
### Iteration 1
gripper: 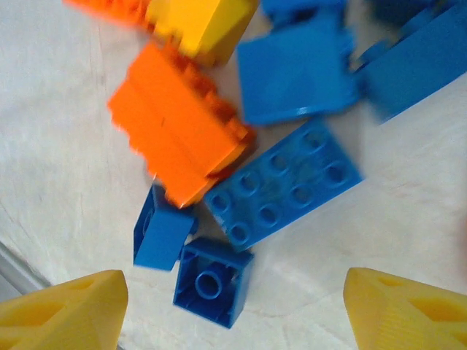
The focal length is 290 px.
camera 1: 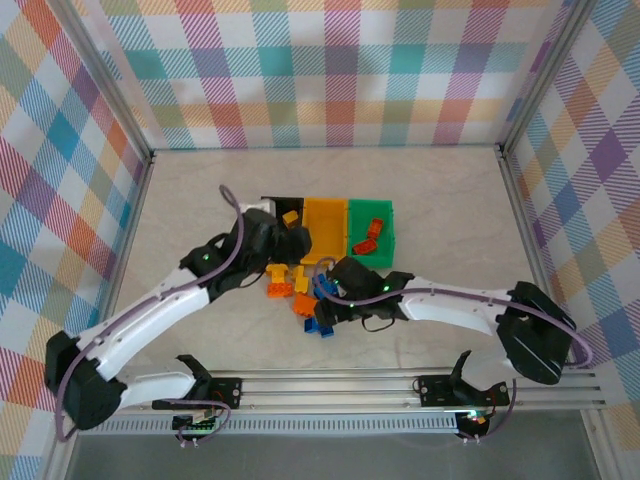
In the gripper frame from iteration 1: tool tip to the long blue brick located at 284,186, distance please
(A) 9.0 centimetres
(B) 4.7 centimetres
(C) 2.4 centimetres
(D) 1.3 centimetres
B

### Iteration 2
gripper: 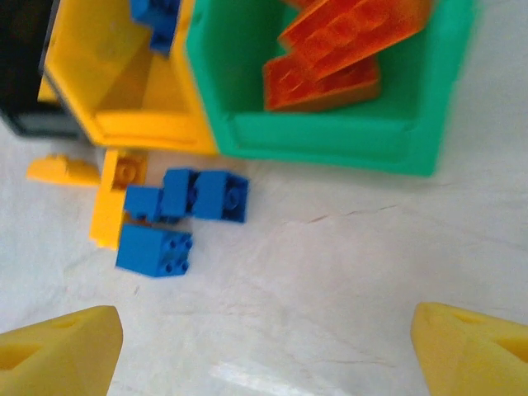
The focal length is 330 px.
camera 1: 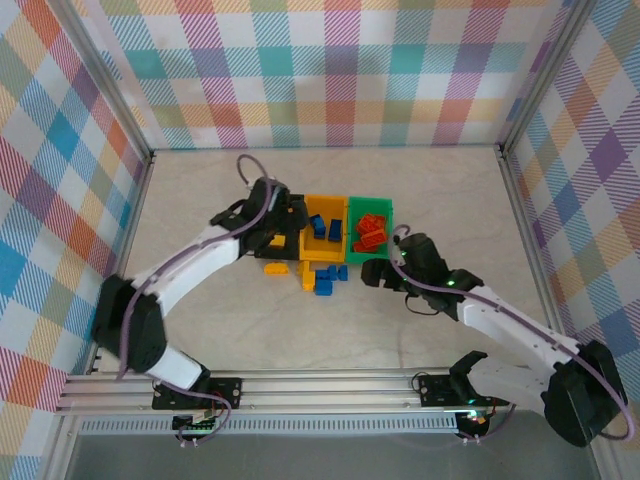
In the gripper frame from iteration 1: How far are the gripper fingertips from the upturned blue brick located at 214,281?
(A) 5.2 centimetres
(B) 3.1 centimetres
A
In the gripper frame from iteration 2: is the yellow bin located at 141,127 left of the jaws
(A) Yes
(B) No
A
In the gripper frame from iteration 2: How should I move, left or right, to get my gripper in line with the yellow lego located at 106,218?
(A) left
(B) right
A
